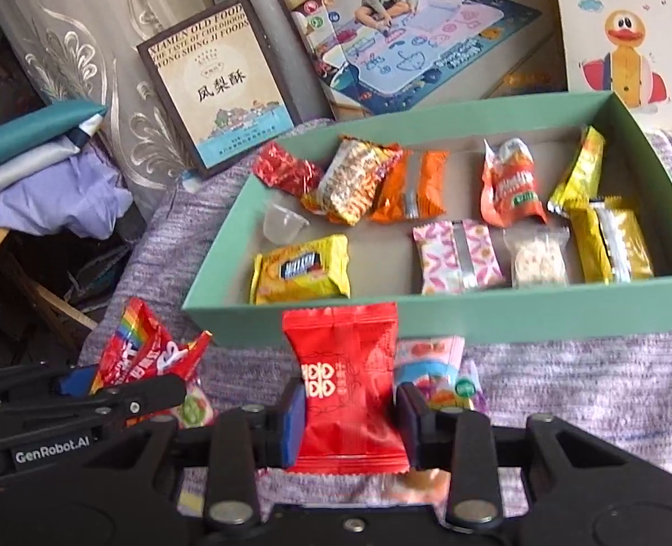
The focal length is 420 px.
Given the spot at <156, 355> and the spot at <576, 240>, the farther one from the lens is the spot at <576, 240>.
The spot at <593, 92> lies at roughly 12 inches from the camera.
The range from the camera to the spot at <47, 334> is 59 inches.
